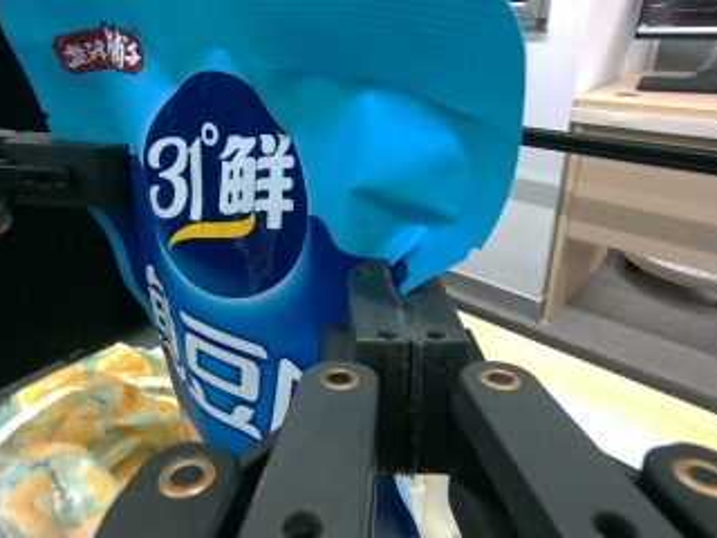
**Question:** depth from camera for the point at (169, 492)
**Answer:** 5.2cm

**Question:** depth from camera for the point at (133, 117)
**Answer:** 16.9cm

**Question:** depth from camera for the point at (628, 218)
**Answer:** 140.0cm

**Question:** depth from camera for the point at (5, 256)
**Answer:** 123.8cm

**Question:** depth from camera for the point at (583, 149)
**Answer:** 109.4cm

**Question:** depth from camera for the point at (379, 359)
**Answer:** 8.0cm

